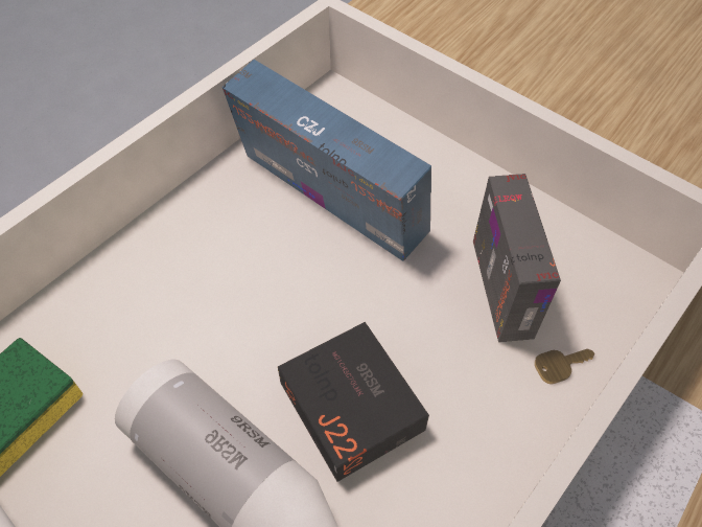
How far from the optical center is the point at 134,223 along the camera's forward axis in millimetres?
576

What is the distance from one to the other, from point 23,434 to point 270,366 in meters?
0.17

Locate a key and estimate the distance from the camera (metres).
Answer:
[559, 364], 0.498 metres

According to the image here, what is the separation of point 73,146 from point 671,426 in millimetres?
1676

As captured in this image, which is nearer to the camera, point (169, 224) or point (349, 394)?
point (349, 394)

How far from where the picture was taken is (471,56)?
0.70 m

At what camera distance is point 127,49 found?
2.02 m

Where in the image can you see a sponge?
[7,408]

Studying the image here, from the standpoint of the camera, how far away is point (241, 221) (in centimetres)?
57.7

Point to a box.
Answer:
[332, 159]

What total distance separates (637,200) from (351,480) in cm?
30.2

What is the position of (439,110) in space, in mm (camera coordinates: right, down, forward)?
(79, -137, 618)

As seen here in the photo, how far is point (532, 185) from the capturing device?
1.969ft

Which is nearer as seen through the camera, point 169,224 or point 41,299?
point 41,299

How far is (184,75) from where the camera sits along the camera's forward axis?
6.428 ft

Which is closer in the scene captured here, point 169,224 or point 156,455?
point 156,455

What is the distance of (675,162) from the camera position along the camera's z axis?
24.43 inches

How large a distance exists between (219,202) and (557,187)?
28.5 cm

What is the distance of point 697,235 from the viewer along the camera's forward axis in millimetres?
516

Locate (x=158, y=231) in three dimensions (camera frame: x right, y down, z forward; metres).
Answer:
(-0.159, -0.026, 0.571)
